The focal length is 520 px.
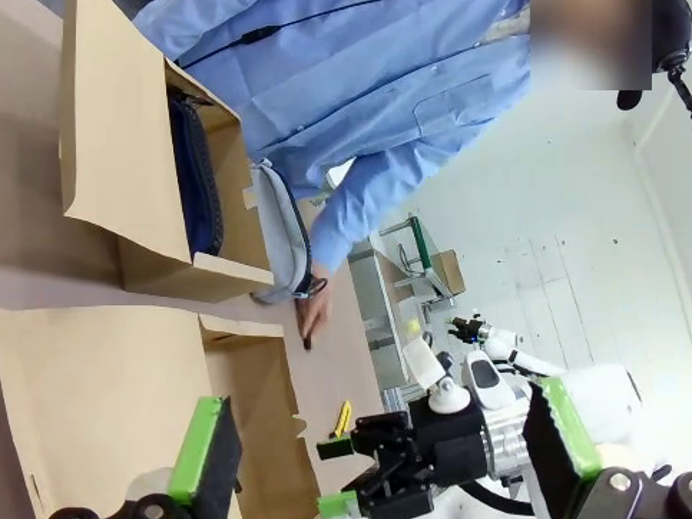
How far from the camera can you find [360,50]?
713 millimetres

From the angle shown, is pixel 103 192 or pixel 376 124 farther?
pixel 376 124

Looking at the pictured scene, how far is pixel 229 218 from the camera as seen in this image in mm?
673

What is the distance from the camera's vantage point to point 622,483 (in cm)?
8.6

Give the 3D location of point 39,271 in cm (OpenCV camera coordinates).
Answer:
(-25.6, 0.9, 38.2)

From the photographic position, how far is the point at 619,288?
329.3 cm

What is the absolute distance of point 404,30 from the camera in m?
0.695

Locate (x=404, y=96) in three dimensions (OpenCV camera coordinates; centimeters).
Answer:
(8.9, -24.9, 76.8)

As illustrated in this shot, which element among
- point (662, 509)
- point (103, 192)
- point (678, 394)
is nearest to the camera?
point (662, 509)

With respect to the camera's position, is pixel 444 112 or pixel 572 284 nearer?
pixel 444 112

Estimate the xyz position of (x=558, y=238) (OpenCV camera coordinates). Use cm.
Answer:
(151.4, -15.1, 350.6)

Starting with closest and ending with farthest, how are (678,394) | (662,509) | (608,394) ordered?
(662,509) < (608,394) < (678,394)

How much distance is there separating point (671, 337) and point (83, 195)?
3741 mm

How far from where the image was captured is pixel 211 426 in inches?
4.59

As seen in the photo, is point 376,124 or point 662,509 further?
point 376,124

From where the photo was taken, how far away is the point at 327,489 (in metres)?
0.782

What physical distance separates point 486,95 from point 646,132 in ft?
10.235

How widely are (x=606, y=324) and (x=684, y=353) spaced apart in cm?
62.1

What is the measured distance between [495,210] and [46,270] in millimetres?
3583

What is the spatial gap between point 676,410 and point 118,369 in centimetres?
371.2

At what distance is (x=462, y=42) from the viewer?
0.711 meters

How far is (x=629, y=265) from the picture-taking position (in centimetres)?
330.0

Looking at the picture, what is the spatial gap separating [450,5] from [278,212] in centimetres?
40.5
